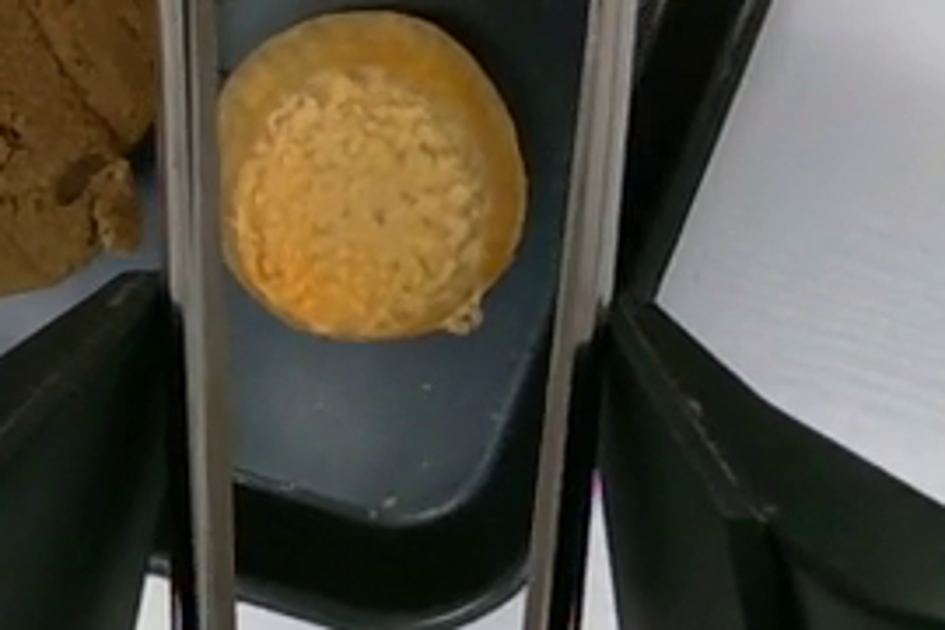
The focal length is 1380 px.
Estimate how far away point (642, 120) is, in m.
0.29
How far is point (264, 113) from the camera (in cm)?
26.0
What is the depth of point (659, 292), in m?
0.28
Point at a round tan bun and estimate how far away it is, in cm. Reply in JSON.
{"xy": [376, 180], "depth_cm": 26.2}
